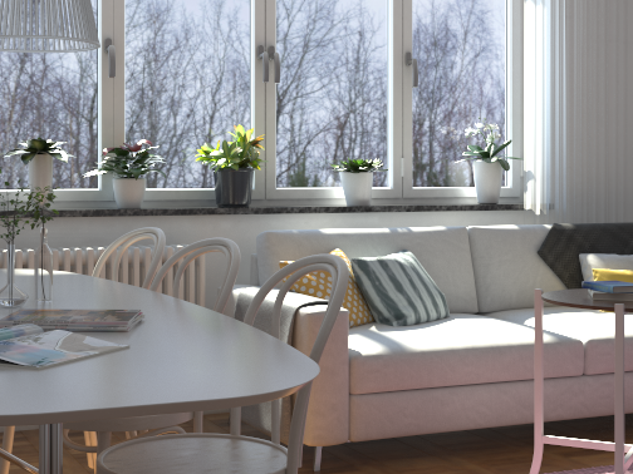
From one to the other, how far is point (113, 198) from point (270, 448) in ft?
9.45

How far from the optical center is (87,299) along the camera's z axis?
111 inches

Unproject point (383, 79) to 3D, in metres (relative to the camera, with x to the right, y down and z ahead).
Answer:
(0.34, -0.81, 5.68)

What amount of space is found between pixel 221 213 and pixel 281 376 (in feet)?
10.8

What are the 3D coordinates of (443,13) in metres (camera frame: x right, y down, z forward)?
(0.67, -1.17, 5.81)

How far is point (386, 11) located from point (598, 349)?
6.83 ft

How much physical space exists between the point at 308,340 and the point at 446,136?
84.4 inches

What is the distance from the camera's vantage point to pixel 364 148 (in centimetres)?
566

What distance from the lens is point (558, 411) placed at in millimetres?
4510

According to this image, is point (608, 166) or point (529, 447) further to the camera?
point (608, 166)

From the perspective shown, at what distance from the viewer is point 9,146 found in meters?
4.89

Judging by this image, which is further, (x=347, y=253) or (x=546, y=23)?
(x=546, y=23)

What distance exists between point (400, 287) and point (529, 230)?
1.02 metres

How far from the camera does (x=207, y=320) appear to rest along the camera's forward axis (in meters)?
2.43

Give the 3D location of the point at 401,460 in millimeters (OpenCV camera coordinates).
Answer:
(318, 847, 4308)

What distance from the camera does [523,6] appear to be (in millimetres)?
5989

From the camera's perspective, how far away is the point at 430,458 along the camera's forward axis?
14.3ft

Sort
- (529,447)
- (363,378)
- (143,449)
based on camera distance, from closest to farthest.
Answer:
1. (143,449)
2. (363,378)
3. (529,447)

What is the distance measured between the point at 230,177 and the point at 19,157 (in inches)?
37.6

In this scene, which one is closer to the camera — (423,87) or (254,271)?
(254,271)

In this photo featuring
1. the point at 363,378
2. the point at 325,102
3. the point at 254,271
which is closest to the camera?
the point at 363,378

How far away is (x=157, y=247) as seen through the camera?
133 inches

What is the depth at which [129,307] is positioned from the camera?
2.65 metres
